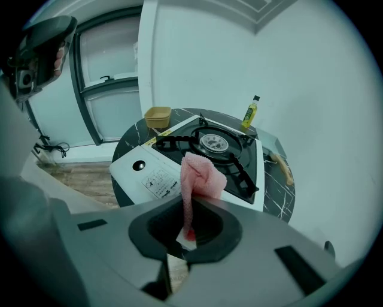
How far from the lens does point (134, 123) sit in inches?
44.67

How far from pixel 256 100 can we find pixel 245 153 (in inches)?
18.35

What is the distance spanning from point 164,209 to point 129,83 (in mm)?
1256

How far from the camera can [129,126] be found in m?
1.15

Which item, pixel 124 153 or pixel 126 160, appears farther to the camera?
pixel 124 153

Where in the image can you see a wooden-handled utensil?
(281, 165)

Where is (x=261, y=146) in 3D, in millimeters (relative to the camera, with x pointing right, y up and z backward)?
(218, 11, -233)

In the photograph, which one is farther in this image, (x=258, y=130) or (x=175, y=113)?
(x=175, y=113)

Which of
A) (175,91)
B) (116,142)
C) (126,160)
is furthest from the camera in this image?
(116,142)

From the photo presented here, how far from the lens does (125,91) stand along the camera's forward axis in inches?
32.58

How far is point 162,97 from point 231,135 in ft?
2.59

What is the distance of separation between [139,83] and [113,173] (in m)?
0.82

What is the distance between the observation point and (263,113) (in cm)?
64.8

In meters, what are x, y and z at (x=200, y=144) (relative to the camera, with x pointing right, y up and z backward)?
(0.024, 0.016, -0.212)

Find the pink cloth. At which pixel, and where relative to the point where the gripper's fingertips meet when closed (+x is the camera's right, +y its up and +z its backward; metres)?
(201, 176), offset (0.020, 0.023, 0.004)

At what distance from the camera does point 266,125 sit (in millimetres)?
641

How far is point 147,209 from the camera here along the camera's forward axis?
2.46 inches

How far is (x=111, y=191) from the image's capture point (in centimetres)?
76.8

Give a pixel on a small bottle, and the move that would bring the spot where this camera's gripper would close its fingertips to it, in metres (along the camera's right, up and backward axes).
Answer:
(250, 112), offset (0.381, 0.294, -0.375)

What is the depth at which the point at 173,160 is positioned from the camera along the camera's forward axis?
0.537 feet
